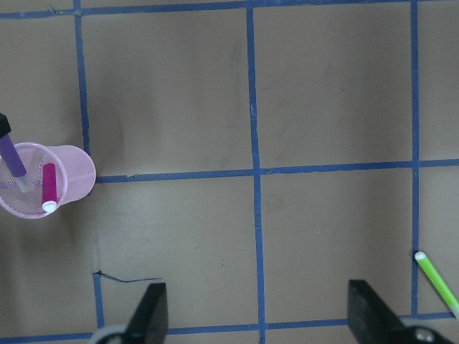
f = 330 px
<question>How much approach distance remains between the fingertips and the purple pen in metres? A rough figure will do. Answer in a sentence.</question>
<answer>The axial distance from the jaws to the purple pen is 0.21 meters.</answer>
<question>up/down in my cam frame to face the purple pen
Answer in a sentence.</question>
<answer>Judging by the wrist camera, the tool tip reaches alignment with the purple pen by moving up.</answer>
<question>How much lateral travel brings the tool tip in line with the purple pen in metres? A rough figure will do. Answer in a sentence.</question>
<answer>Taken left-right from the claw, the purple pen is located 0.26 meters to the left.</answer>
